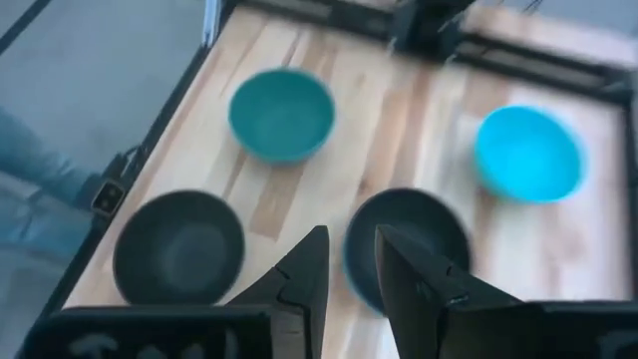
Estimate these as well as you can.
Q: As seen in the frame, should the teal bowl at column 282, row 105 be carried up or down to reach the black bowl at column 177, row 257?
1: down 2: up
A: 1
Q: left or right: which way must the black bowl at column 177, row 257 be moved to line up with the gripper?
1: left 2: right
A: 2
Q: Can you tell me which way the gripper should slide sideways to line up with the teal bowl at column 282, row 105?
1: right 2: left
A: 2
